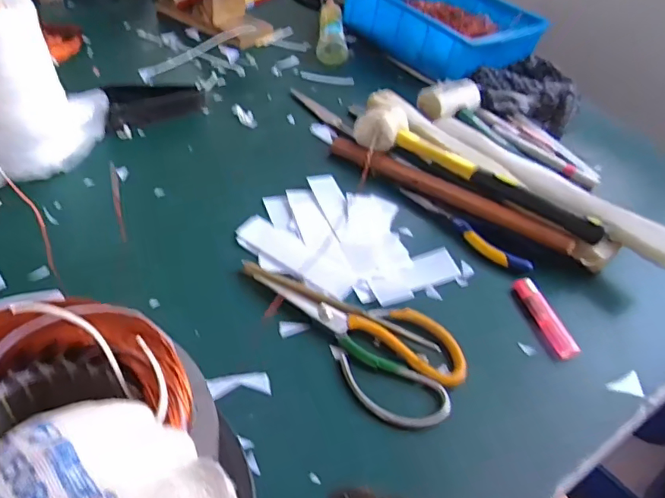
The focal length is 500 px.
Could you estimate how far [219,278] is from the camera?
452 millimetres

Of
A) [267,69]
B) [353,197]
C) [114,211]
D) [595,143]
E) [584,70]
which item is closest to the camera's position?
[114,211]

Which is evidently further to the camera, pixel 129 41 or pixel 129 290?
pixel 129 41

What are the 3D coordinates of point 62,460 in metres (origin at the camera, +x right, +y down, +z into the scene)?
(-0.082, 0.064, 0.150)

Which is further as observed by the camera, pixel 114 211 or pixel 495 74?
pixel 495 74

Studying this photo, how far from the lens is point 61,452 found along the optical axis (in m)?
0.152

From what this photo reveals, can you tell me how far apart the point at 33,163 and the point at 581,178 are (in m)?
0.632

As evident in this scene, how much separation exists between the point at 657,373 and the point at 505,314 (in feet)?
0.467

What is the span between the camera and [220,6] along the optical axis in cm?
77.6

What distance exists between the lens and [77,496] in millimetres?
143

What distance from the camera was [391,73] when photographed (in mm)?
797

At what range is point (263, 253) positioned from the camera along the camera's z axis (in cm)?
48.1

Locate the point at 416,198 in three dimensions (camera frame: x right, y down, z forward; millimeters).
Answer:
(93, -58, 569)

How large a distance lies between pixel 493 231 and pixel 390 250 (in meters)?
0.115

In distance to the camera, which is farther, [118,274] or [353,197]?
[353,197]

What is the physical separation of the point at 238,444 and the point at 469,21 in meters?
0.731

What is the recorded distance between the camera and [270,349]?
16.32 inches

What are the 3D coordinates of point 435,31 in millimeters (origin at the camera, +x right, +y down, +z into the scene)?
(154, -327, 746)

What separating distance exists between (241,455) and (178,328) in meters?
0.122

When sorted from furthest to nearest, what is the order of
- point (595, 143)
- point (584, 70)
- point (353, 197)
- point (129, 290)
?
point (584, 70) → point (595, 143) → point (353, 197) → point (129, 290)

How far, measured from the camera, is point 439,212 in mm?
555

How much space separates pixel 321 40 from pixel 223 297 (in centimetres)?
51.0

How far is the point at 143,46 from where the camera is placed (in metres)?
0.746
